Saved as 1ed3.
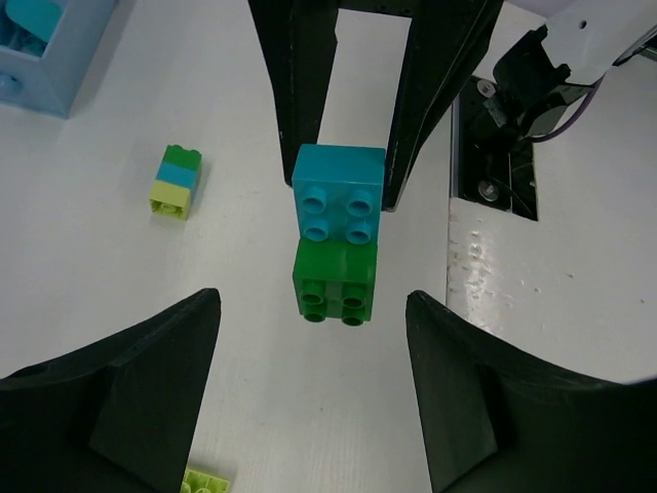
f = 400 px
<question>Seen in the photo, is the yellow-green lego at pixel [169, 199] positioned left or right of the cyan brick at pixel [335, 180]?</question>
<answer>left</answer>
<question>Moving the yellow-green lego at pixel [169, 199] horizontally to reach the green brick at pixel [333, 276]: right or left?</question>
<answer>right</answer>
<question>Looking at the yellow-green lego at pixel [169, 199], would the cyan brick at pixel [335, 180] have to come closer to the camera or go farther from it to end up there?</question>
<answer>farther</answer>
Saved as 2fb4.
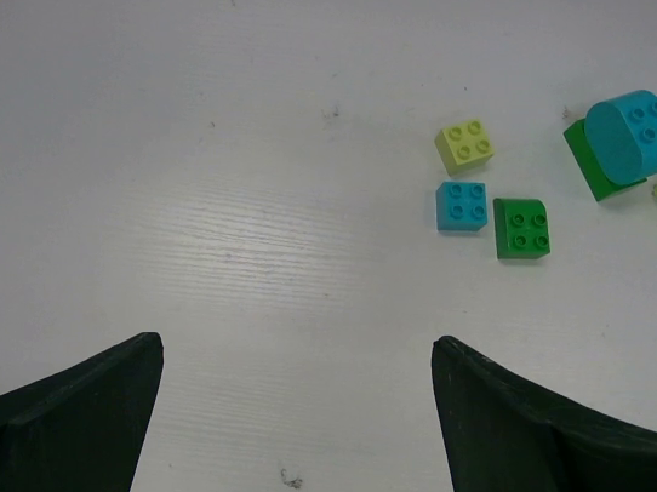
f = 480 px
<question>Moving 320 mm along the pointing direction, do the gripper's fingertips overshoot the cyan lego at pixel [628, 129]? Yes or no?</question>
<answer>yes</answer>
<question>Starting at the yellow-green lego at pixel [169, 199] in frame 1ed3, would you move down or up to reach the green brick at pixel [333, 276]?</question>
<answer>down</answer>
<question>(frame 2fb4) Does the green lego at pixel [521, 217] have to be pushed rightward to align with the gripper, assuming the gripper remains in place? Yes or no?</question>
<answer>no</answer>
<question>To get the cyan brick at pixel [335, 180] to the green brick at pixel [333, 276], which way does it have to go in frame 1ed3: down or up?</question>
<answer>down</answer>
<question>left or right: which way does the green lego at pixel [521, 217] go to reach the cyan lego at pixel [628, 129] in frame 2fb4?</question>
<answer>right</answer>
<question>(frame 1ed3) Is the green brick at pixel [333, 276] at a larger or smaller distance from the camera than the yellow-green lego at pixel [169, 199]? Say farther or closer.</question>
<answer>closer</answer>
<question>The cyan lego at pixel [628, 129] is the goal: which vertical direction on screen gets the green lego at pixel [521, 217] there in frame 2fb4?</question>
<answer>up</answer>
